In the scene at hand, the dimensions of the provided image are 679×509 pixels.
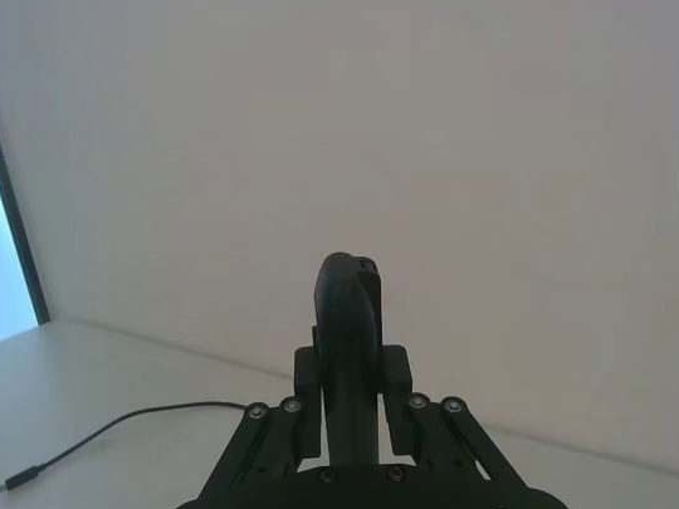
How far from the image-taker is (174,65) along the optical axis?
1.967 feet

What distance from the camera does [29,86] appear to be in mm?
747

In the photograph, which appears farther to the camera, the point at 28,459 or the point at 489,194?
the point at 28,459

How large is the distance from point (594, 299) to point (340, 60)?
329mm

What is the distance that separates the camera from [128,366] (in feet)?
2.288

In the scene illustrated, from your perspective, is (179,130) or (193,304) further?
(193,304)

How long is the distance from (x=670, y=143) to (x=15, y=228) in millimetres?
977

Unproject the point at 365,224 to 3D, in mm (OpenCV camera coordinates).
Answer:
(27, -32, 535)

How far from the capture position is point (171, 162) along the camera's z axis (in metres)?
0.651

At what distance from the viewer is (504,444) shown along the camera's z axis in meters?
0.488

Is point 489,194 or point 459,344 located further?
point 459,344

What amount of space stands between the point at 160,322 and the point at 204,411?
23.9 centimetres

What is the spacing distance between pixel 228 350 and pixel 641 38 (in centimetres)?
59.2

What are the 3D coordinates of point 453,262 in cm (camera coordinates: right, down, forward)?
(11.4, 0.8, 49.8)

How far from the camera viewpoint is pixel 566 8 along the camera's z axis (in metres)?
0.389

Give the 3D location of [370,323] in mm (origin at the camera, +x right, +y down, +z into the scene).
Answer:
(10, 22, 156)

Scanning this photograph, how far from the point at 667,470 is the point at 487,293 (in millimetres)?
226

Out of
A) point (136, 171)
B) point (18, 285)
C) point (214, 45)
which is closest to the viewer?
point (214, 45)

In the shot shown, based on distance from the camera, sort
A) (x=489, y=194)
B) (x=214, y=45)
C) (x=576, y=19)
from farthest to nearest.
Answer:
(x=214, y=45) > (x=489, y=194) > (x=576, y=19)

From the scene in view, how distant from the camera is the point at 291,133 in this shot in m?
0.546

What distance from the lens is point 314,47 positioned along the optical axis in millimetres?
502

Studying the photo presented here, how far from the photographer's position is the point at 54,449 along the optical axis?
1.737 feet

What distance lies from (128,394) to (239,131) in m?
0.363
